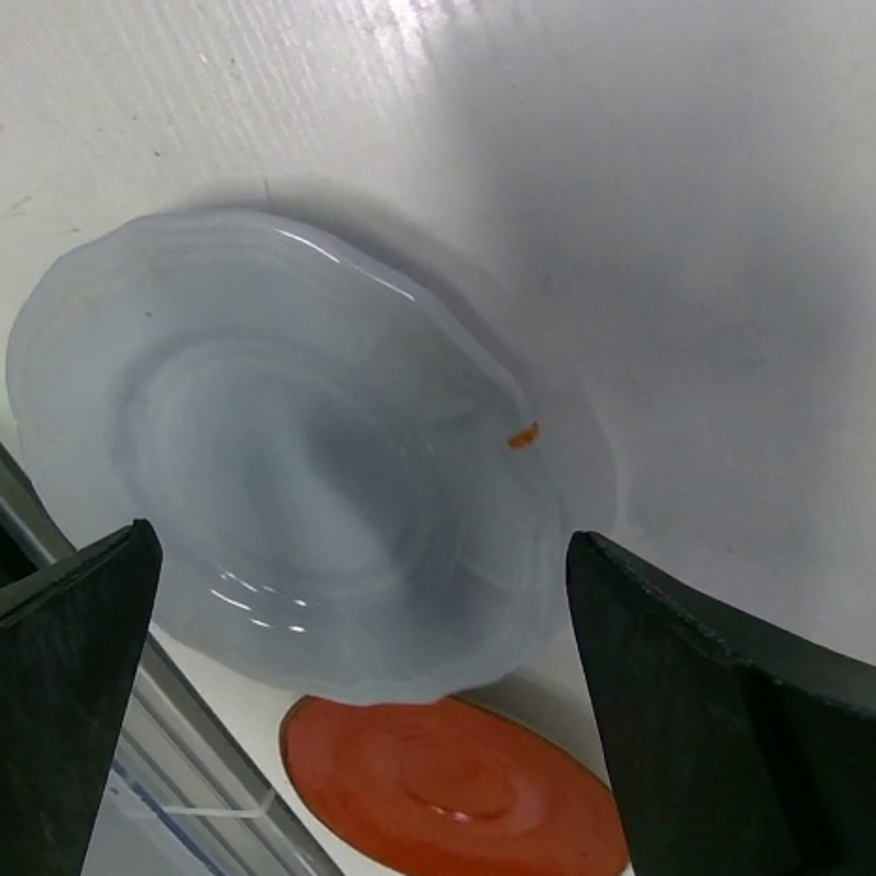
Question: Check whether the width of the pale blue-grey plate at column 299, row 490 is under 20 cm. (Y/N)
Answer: Y

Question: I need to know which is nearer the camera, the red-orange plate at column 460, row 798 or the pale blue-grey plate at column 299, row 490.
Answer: The pale blue-grey plate

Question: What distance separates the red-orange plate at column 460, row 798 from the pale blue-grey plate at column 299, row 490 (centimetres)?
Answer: Approx. 12.9 cm

